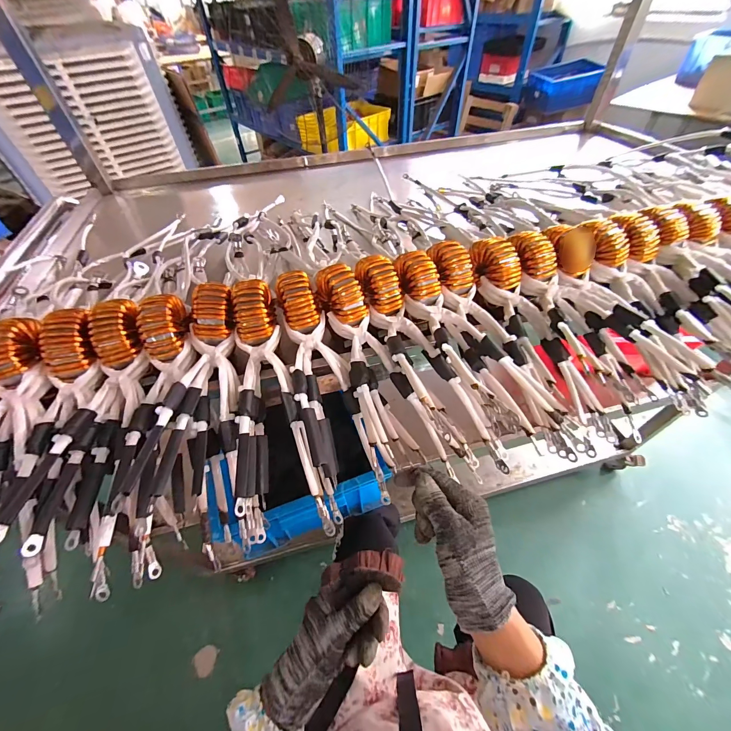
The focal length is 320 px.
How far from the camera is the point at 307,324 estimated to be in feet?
1.267

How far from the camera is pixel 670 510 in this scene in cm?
113.4

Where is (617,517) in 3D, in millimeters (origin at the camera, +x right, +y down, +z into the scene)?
(880, 530, 1119)

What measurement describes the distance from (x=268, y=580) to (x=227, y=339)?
38.89 inches

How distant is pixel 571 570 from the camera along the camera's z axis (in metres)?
1.027

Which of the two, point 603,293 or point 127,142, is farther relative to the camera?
point 127,142

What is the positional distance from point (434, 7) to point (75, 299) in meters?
2.627

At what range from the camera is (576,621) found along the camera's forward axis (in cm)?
95.3

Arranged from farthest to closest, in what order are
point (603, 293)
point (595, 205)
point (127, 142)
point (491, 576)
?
point (127, 142) > point (595, 205) > point (603, 293) > point (491, 576)

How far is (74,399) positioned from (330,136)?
2.233 m

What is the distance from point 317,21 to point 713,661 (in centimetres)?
289.2

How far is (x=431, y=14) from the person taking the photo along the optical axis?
6.269ft

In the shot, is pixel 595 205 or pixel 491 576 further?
pixel 595 205

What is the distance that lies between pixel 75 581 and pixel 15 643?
0.617 ft

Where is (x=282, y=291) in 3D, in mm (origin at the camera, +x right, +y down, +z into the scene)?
(-95, -85, 369)

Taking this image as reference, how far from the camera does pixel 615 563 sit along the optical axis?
40.47 inches

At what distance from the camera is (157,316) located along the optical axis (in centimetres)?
35.6

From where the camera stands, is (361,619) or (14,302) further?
(14,302)

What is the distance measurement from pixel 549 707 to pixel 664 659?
1.091 meters

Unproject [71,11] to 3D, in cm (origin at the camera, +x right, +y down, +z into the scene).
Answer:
(-148.2, -178.4, 162.0)

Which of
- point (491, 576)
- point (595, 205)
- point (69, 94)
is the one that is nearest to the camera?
point (491, 576)

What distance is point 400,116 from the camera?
7.282 feet

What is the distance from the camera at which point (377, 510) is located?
0.640 meters
